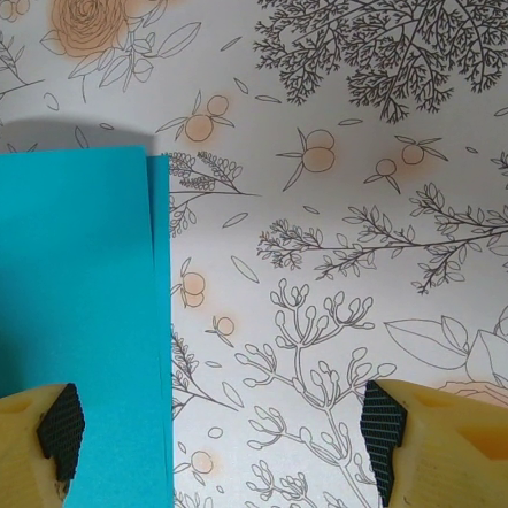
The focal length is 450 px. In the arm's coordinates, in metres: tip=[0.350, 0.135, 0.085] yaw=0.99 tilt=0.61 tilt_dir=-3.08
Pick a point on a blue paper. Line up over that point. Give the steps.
Blue paper: pixel (61, 289)
Spot straight below the gripper: (298, 338)
Offset right in the picture ≈ -0.091 m
Offset up in the picture ≈ 0.017 m
Picture right, in the arm's axes = (cos(yaw), sin(yaw)) = (cos(0.99), sin(0.99)) = (0.549, 0.836)
Picture up, in the arm's axes = (-sin(yaw), cos(yaw)) = (-0.836, 0.549)
Move = offset right · picture right + offset up · picture up = -0.091 · (0.549, 0.836) + 0.017 · (-0.836, 0.549) = (-0.064, -0.067) m
New position = tip + move = (0.350, 0.135) + (-0.064, -0.067) = (0.286, 0.068) m
Distance to move = √((-0.064)² + (-0.067)²) = 0.093 m
Already lined up (within 0.02 m)? 0.093 ≥ 0.02, so no
